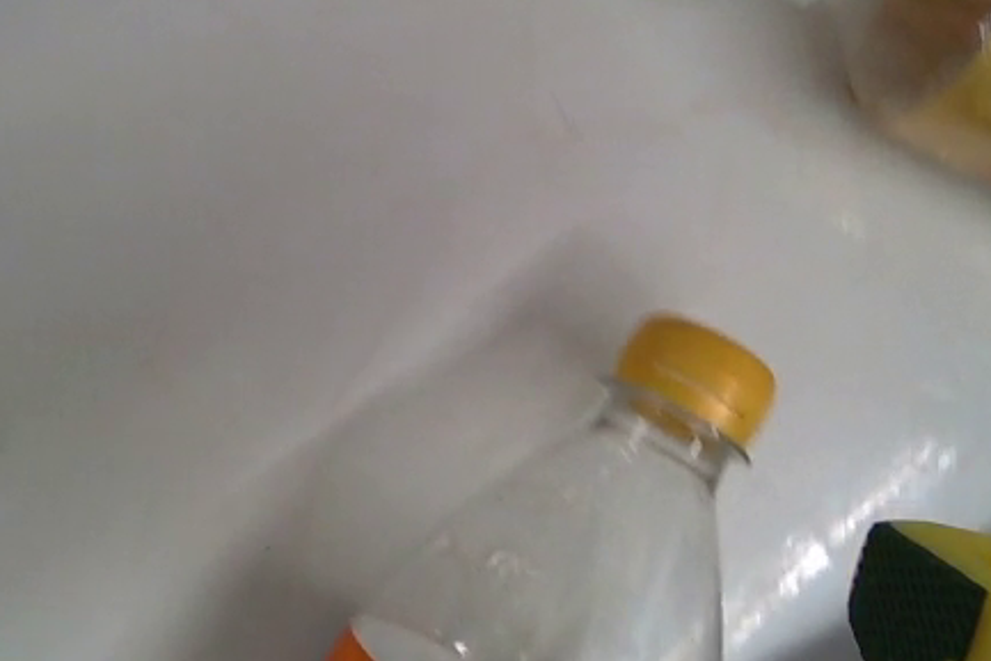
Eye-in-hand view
1. which way to nudge the arm for the orange-label bottle seen at <541, 602>, left or right
right
2. Would the orange-label bottle seen at <541, 602> remain out ahead of the end effector after it moves 0.91 inches forward?
Yes
3. In the gripper's own coordinates, how far up or down is the orange-label bottle seen at <541, 602> from its approach axis, in inches? Number only. Count down as positive.
2.3
